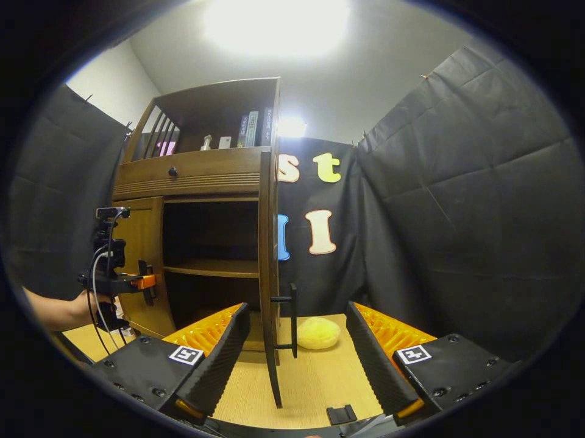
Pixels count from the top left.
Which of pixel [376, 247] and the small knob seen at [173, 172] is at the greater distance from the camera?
Pixel [376, 247]

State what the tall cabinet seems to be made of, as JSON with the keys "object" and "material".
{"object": "tall cabinet", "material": "wood"}

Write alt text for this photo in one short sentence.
A fisheye view past two gripper jaws shows a brown cabinet with open doors in front of dark sheeting with letters on it.

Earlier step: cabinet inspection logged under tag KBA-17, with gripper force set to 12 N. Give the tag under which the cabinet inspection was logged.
The cabinet inspection was logged under tag KBA-17.

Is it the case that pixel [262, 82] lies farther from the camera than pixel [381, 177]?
No

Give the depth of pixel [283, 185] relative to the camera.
Roughly 50.0 inches

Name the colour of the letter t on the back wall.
The letter t is yellow-green.

